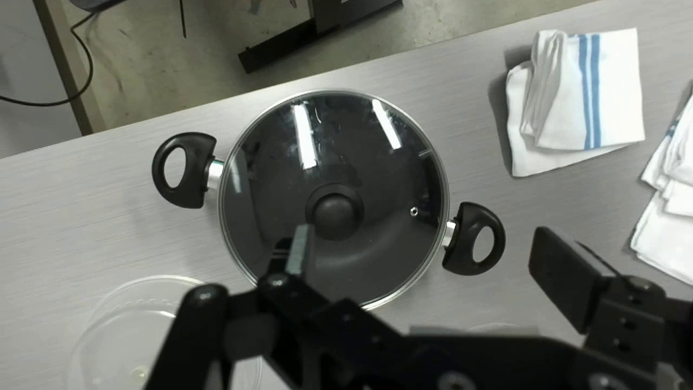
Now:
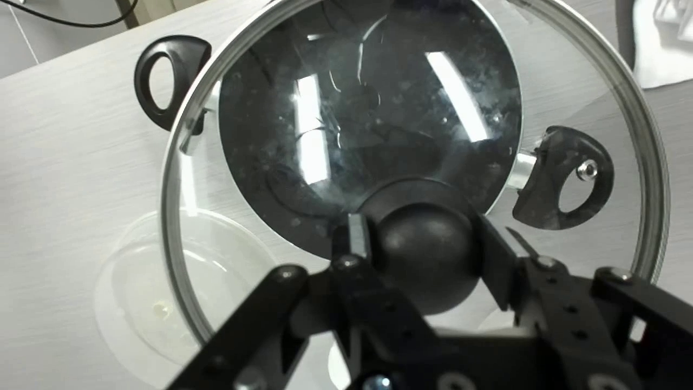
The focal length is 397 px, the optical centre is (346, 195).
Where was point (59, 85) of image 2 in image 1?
[54, 168]
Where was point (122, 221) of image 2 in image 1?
[99, 291]
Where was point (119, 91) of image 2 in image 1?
[112, 174]
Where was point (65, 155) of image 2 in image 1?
[49, 230]
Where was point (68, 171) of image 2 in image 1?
[49, 245]
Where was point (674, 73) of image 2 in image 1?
[537, 167]
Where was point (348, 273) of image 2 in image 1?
on the gripper
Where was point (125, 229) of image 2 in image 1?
[101, 298]
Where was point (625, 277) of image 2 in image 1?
on the gripper
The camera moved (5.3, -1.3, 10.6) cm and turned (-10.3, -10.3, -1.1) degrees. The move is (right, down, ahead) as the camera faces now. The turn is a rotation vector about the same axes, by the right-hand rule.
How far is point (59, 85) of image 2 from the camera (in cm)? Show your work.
Same point in image 1: (54, 168)
Lens distortion: small
Without the rotation = (54, 168) rotated by (10.3, 10.3, 1.1) degrees = (147, 97)
Parallax in x = 147 - 59 = 88 px
Pixels from centre = 147 - 346 = -199 px
Depth = (focal length * move right - pixels from centre * move ahead) / parallax = (397 * 5.3 - (-199) * 10.6) / 88 = (2104.1 - (-2109.4)) / 88 = 4213.5 / 88 = 47.9 cm
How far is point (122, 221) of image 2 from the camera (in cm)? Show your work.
Same point in image 1: (99, 291)
Lens distortion: small
Without the rotation = (99, 291) rotated by (10.3, 10.3, 1.1) degrees = (193, 209)
Parallax in x = 193 - 122 = 71 px
Pixels from centre = 193 - 346 = -153 px
Depth = (focal length * move right - pixels from centre * move ahead) / parallax = (397 * 5.3 - (-153) * 10.6) / 71 = (2104.1 - (-1621.8)) / 71 = 3725.9 / 71 = 52.5 cm
